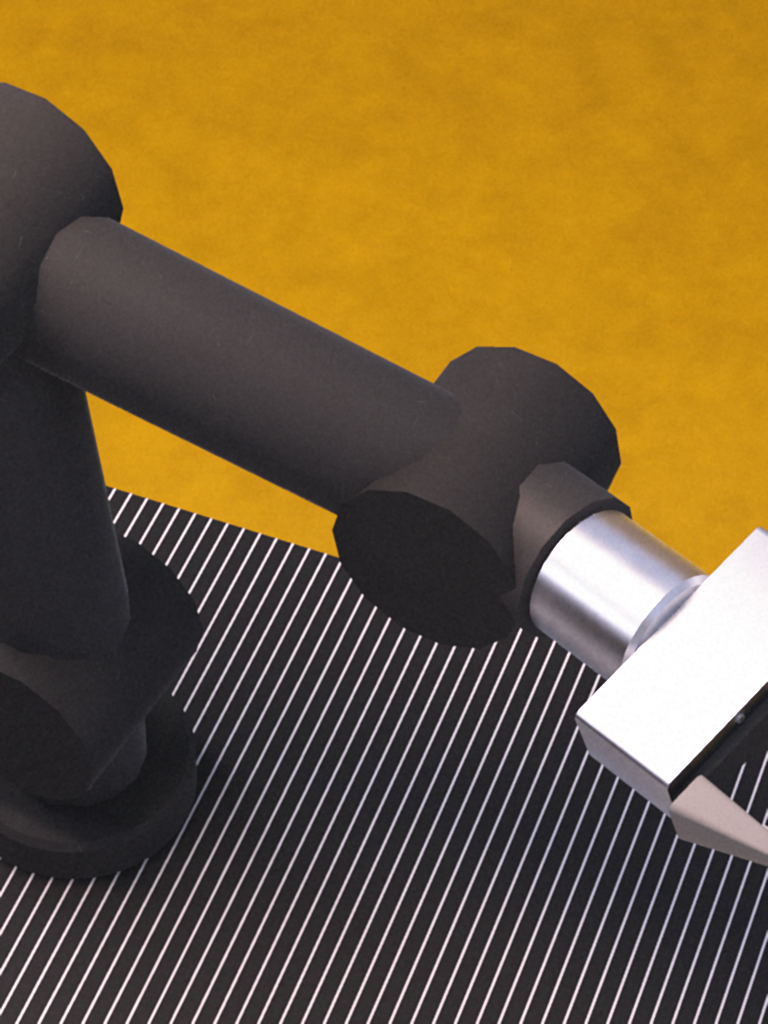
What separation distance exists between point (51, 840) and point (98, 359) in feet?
1.191

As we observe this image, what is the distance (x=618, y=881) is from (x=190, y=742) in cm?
26.2

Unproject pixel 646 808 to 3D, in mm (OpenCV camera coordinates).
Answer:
(156, 176, 1633)

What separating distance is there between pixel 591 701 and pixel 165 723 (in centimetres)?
40.0

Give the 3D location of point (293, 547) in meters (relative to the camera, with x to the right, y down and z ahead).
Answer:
(-0.058, 0.023, 1.758)

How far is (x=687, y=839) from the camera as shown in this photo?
1278 millimetres

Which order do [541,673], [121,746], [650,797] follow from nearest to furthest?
1. [650,797]
2. [121,746]
3. [541,673]

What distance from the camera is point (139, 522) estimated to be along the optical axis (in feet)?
5.801

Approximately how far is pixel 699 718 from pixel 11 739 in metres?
0.427

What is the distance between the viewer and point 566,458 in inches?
53.88

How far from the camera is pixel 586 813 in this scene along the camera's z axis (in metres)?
1.630

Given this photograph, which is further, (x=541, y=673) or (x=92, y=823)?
(x=541, y=673)

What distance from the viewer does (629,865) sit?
1606 millimetres

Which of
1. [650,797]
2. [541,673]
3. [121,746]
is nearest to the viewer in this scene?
[650,797]

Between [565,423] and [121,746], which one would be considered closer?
[565,423]

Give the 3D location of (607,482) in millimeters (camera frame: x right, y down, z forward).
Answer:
(114, -15, 1403)

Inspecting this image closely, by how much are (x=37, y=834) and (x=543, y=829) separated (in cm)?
29.6

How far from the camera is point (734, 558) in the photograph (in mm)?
1313

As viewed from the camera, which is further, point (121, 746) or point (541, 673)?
point (541, 673)

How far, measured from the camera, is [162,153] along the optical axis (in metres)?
3.217

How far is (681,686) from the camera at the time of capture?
1284 mm

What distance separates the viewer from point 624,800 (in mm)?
1637

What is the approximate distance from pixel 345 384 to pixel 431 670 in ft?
1.296
